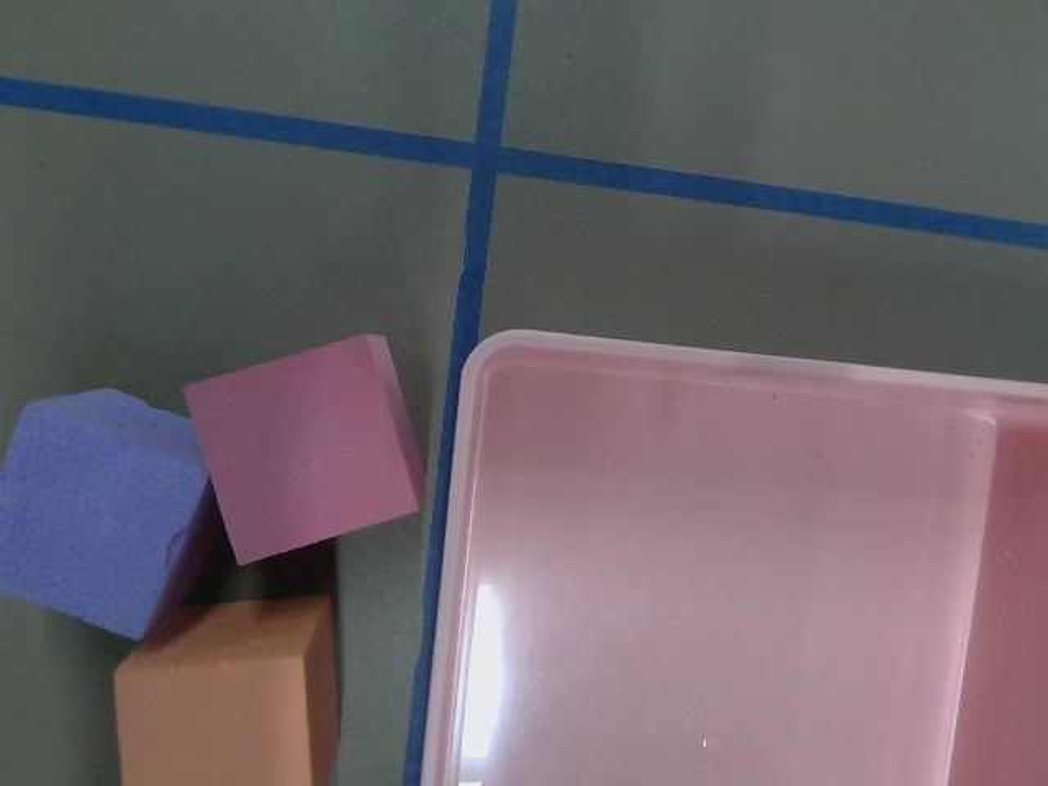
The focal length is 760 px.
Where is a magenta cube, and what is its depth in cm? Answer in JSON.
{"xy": [311, 451], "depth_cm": 24.0}
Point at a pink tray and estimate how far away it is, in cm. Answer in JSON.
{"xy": [732, 569], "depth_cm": 31.6}
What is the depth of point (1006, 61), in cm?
31.1
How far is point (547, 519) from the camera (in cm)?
30.7
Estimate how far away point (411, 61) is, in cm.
29.0
